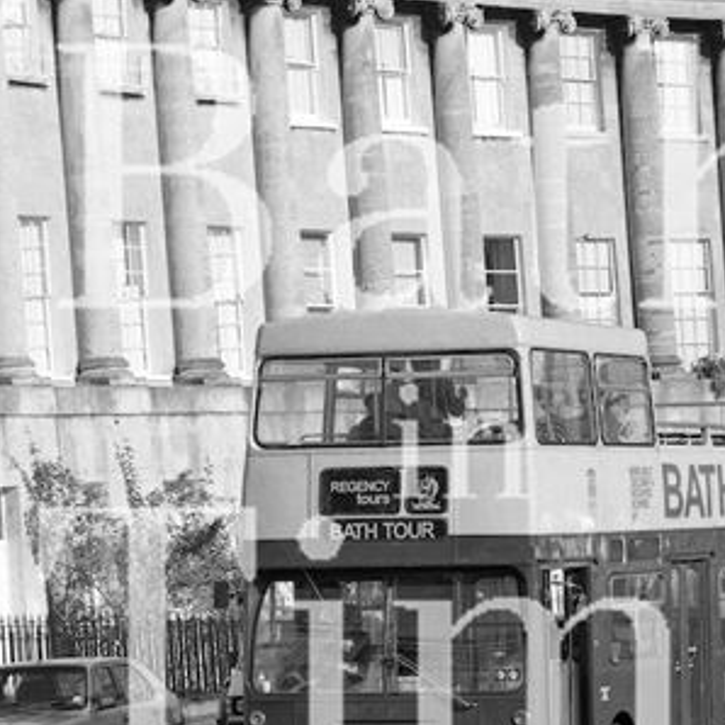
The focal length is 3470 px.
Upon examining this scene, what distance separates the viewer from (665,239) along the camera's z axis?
7555 centimetres

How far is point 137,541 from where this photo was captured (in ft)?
189

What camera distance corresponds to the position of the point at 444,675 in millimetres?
28888

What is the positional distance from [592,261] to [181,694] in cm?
2425

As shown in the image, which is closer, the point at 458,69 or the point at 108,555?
the point at 108,555

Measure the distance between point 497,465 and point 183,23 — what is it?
36751 mm

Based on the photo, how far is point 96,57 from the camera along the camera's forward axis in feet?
207

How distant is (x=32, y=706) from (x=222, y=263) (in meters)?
27.3

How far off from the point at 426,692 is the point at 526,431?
2.37 meters

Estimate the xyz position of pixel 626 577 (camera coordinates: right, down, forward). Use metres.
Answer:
(2.35, 1.92, 30.77)

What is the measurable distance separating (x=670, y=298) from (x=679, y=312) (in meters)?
0.63

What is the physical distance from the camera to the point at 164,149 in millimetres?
64272

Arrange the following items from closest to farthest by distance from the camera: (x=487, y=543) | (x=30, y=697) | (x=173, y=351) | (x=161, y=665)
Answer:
(x=487, y=543), (x=30, y=697), (x=161, y=665), (x=173, y=351)

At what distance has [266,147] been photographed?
6657 cm

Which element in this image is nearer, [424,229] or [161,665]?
[161,665]

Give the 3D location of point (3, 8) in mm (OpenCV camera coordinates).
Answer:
(-6216, -6131, 60541)

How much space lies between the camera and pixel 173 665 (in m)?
54.2

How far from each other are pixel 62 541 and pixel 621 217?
2175 centimetres

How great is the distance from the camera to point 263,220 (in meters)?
66.3

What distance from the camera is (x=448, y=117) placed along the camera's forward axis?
71132 millimetres

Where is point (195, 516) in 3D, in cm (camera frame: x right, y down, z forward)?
(-282, 262, 5880)

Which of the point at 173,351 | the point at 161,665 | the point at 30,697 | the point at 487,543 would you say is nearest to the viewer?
the point at 487,543

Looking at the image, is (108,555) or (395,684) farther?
(108,555)
